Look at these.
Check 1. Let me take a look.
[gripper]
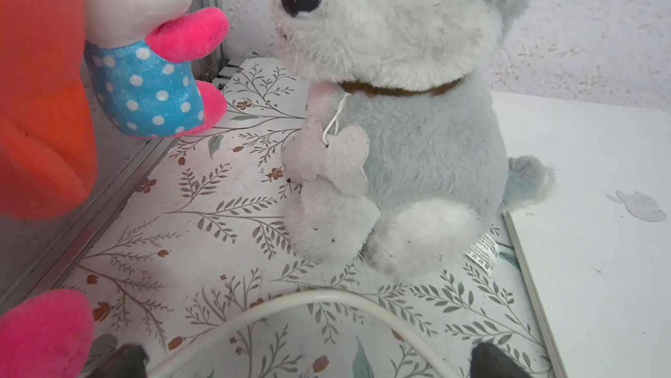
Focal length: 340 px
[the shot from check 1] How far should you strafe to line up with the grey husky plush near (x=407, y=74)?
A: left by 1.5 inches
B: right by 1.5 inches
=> B: right by 1.5 inches
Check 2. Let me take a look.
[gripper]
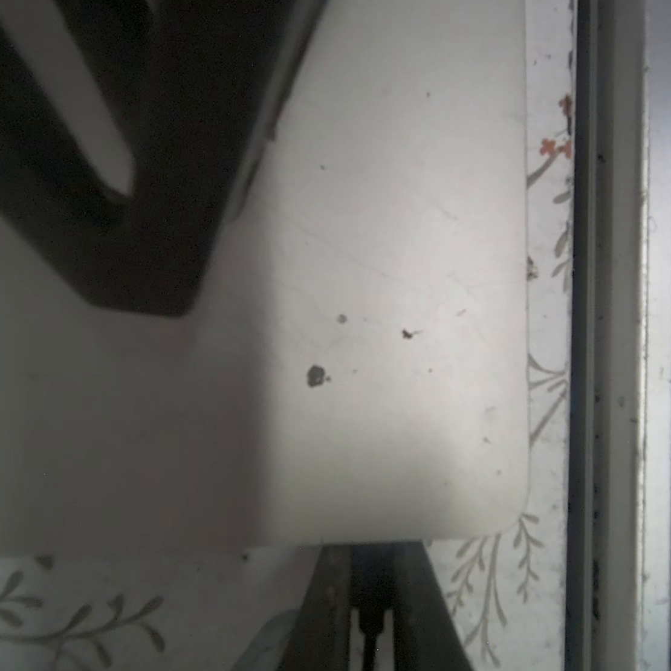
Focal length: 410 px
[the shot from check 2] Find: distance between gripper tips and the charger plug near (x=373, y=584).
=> 0.9 inches
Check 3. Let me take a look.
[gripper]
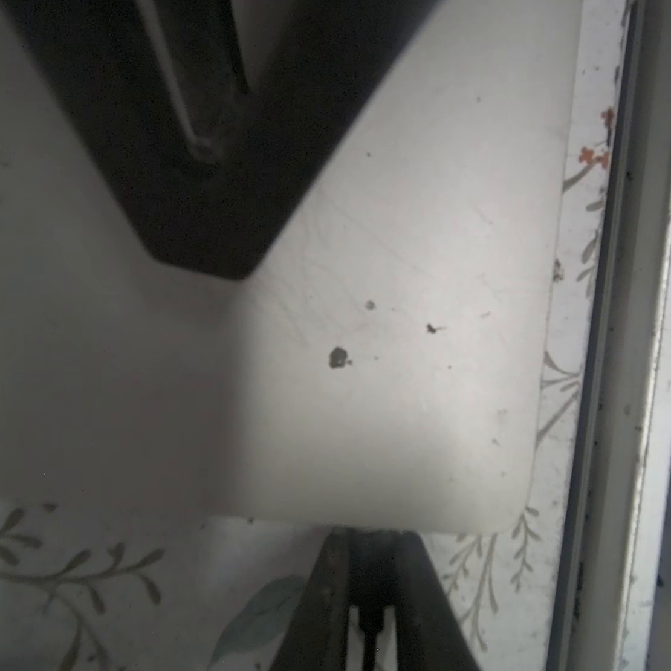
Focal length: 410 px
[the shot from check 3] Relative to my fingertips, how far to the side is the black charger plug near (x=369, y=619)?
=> left by 0.1 inches
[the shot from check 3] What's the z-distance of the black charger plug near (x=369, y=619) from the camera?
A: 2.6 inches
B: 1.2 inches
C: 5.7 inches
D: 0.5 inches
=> A: 2.6 inches
